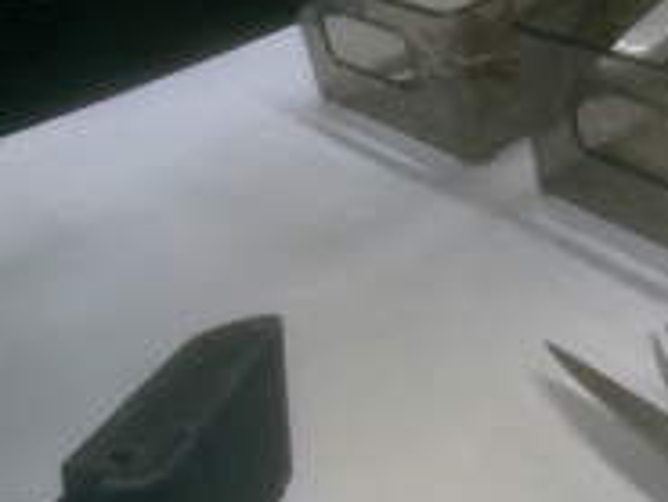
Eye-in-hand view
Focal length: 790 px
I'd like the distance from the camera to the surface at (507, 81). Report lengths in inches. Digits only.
14.4
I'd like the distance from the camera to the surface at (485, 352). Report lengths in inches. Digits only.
10.7
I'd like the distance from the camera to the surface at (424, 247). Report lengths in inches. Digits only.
13.2
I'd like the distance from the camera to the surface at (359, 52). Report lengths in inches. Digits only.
16.5
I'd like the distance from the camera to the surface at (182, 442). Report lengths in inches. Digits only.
2.8
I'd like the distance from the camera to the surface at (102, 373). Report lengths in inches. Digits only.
12.6
